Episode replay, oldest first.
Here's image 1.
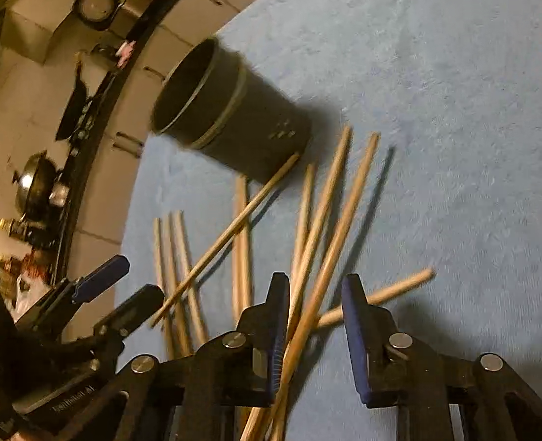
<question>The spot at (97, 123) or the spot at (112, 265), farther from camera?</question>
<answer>The spot at (97, 123) is more distant.</answer>
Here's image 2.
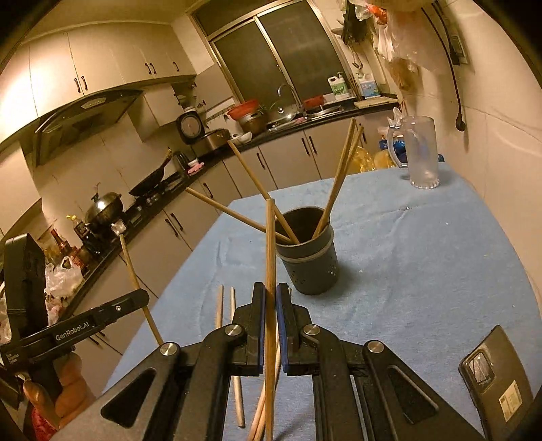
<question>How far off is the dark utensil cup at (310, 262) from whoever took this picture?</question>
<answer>Approximately 24.8 cm.</answer>
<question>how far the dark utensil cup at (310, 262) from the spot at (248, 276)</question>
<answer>Roughly 16.6 cm in a straight line.</answer>
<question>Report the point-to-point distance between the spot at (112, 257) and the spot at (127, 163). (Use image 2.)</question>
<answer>99.3 cm or so.</answer>
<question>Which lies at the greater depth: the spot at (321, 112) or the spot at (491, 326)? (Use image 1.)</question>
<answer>The spot at (321, 112).</answer>
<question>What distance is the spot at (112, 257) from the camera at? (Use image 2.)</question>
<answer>About 79.4 cm.</answer>
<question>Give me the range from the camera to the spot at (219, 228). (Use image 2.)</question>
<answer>Depth: 59.7 cm.</answer>
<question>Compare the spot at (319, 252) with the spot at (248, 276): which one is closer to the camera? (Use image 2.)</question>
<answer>Closer: the spot at (319, 252)</answer>
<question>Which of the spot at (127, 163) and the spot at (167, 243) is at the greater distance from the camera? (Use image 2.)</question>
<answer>The spot at (127, 163) is further.</answer>
